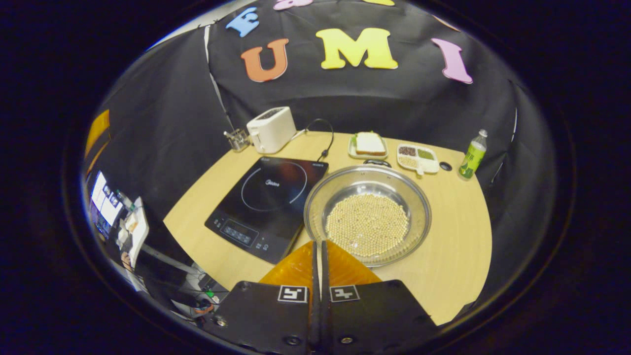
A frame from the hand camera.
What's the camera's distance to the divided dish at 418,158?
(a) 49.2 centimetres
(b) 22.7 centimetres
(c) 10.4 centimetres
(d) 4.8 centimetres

(a)

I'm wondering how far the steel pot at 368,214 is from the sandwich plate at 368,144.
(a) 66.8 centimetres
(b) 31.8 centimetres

(b)

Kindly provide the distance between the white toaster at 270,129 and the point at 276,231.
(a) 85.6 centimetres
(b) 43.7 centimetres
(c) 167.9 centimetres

(b)

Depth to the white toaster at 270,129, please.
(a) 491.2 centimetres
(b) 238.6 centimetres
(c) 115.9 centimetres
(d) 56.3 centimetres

(d)

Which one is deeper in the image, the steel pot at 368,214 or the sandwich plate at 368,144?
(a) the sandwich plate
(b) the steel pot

(a)

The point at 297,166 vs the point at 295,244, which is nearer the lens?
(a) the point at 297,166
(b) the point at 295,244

(b)

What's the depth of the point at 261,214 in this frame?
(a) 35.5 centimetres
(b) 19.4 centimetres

(a)

